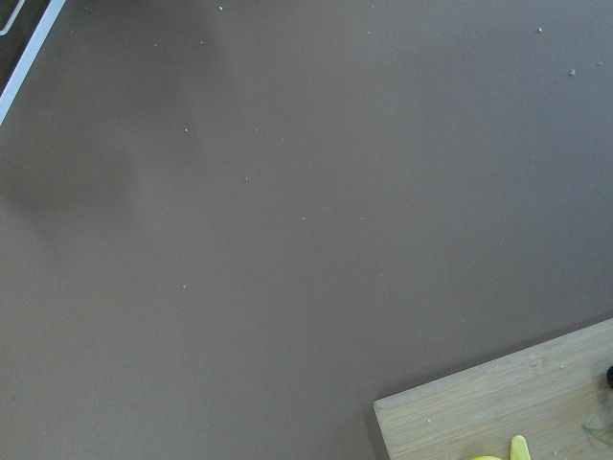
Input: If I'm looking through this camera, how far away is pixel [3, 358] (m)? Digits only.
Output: 0.365
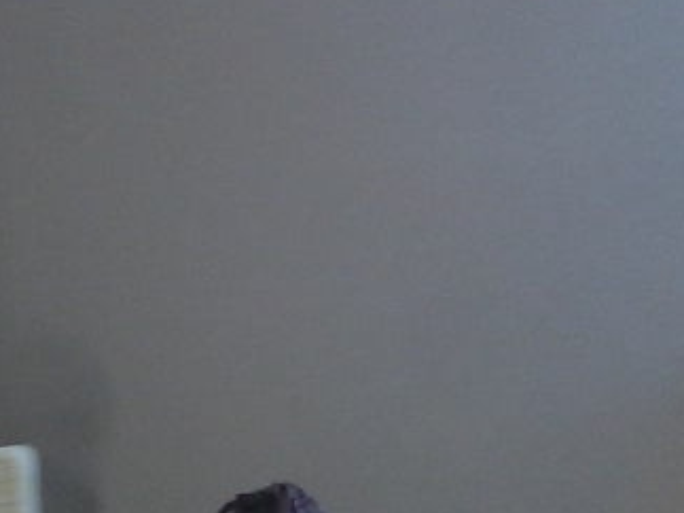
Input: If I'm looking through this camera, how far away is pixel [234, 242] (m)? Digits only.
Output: 0.233
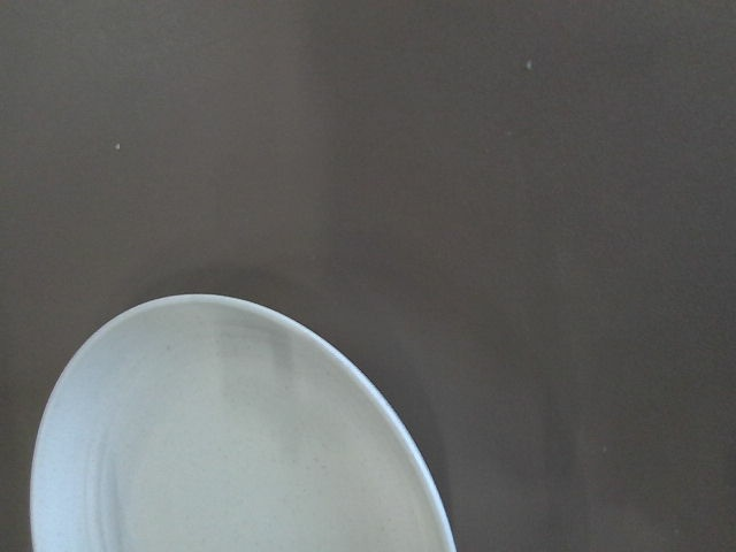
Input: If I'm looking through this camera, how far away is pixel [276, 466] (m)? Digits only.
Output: 0.210
